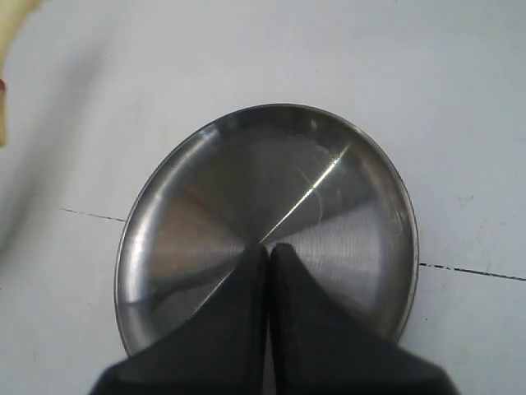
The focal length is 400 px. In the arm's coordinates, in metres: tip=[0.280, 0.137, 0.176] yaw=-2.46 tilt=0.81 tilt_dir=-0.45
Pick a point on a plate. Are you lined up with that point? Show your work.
Plate: pixel (165, 222)
Going straight down, the gripper lands at: (370, 319)
Gap right in the picture ≈ -0.179 m
Gap up in the picture ≈ 0.085 m
Picture right, in the arm's axes = (cos(yaw), sin(yaw)) = (cos(-2.46), sin(-2.46)) = (-0.777, -0.630)
Picture up, in the arm's axes = (-sin(yaw), cos(yaw)) = (0.630, -0.777)
Move = gap right × picture right + gap up × picture up = -0.179 × (-0.777, -0.630) + 0.085 × (0.630, -0.777) = (0.193, 0.047) m
New position = tip + move = (0.280, 0.137) + (0.193, 0.047) = (0.473, 0.184) m
Length of the move = √(0.193² + 0.047²) = 0.199 m
Lined up (within 0.02 m)? 0.199 ≥ 0.02, so no
